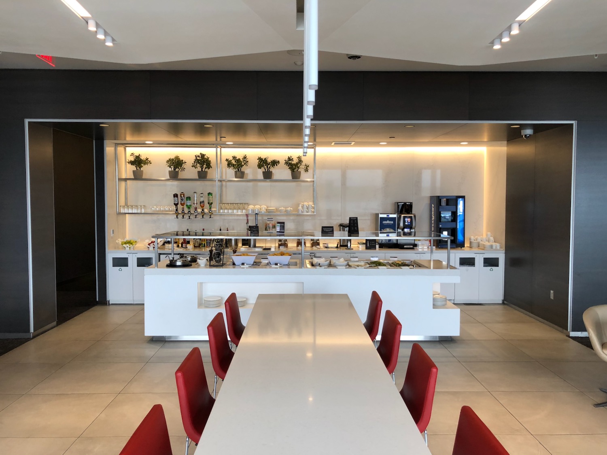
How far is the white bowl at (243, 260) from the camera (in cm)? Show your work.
Endpoints: (231, 258), (255, 257)
Real size ≈ 28.2 cm
Size in the image = √((255 − 231)² + (258 − 257)²) = 24 px
Focal length ≈ 440 px
Distance = focal length × real size ÷ size in the image = 440 × 28.2 ÷ 24 = 517.0 cm
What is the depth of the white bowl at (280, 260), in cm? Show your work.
Endpoints: (267, 257), (290, 257)
Real size ≈ 27.8 cm
Size in the image = 290 − 267 = 23 px
Distance = focal length × real size ÷ size in the image = 440 × 27.8 ÷ 23 = 531.8 cm
